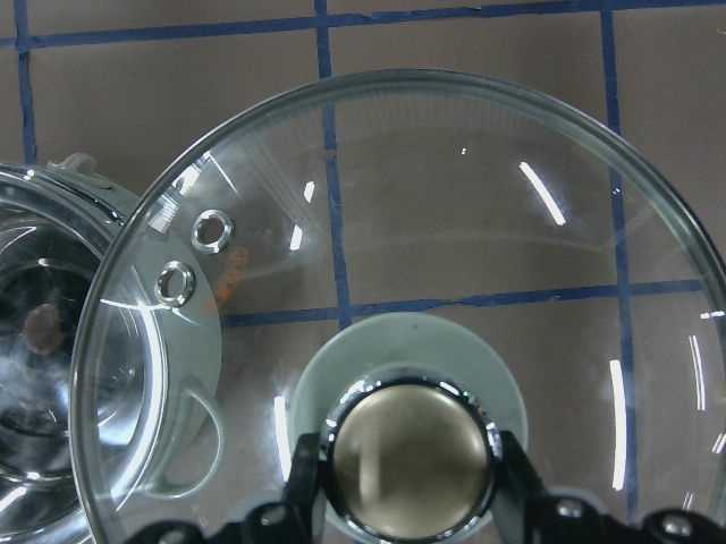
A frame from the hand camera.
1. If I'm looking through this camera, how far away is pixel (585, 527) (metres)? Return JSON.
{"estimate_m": 0.104}
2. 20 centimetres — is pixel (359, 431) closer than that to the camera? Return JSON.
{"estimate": true}
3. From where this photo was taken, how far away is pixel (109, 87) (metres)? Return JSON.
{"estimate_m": 0.421}
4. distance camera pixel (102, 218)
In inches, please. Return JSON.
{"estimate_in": 12.2}
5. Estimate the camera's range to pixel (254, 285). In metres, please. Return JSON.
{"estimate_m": 0.424}
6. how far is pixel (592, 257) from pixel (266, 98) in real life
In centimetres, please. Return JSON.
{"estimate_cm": 29.9}
